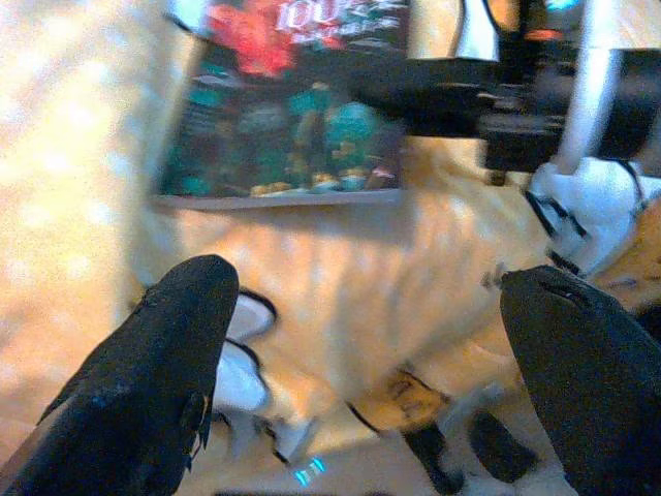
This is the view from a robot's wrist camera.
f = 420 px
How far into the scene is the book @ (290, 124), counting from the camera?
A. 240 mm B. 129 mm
A
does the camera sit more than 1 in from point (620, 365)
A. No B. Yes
B
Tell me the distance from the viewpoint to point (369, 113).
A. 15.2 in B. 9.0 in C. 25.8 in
B
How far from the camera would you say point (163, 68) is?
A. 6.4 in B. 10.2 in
B
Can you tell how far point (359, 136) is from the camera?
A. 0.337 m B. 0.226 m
B
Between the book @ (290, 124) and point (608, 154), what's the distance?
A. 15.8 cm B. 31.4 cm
A
